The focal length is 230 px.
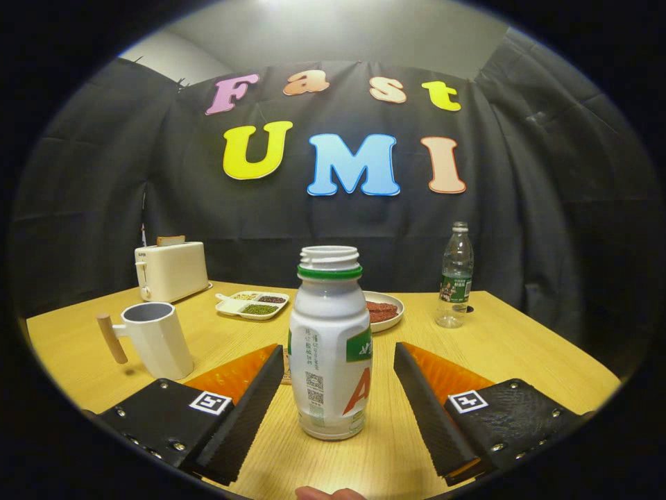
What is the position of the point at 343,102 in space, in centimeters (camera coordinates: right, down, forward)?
(3.6, -74.7, 80.3)

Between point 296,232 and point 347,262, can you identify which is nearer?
point 347,262

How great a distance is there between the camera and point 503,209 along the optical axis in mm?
687

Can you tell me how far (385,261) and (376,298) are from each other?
31.2 cm

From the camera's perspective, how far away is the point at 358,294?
0.125 meters

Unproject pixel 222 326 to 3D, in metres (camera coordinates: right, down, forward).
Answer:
(-0.220, 0.170, 0.387)

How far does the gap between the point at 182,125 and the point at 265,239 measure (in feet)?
3.273

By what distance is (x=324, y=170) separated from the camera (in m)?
0.817

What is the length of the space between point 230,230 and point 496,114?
1.355m

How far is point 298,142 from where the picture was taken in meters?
0.827

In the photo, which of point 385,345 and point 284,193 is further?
point 284,193

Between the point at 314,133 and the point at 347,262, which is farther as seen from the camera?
the point at 314,133

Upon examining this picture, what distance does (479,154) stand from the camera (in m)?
0.731

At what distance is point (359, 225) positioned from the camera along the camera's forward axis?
809 millimetres

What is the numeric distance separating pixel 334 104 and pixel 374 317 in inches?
38.06

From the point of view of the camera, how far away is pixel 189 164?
888 mm

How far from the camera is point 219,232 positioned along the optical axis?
34.45 inches

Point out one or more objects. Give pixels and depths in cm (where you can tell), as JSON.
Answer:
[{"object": "wooden table", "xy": [517, 354], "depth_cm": 22.8}, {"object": "white cup", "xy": [156, 339], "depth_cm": 18.6}, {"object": "clear water bottle", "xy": [456, 276]}, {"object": "white juice bottle", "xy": [331, 344], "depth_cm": 11.0}, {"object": "round coaster", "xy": [286, 372]}, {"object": "white toaster", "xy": [170, 269], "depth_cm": 52.1}]
